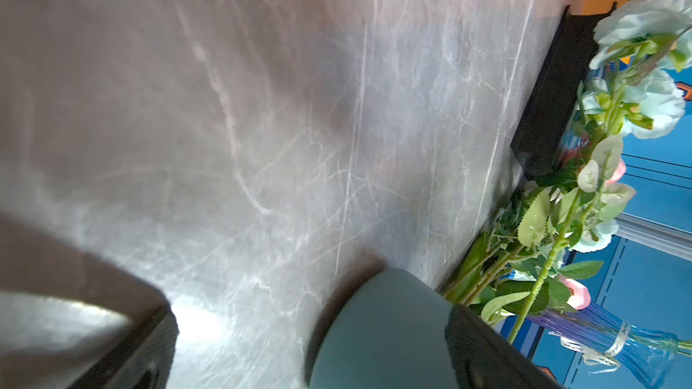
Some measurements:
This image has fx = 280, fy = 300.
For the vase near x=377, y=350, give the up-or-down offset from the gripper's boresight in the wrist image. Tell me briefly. The vase near x=377, y=350 is 54 mm down.
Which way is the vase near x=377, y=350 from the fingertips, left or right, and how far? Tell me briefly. For the vase near x=377, y=350: 32 mm right.
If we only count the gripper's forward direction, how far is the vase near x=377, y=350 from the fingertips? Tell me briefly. Close to 23 mm.
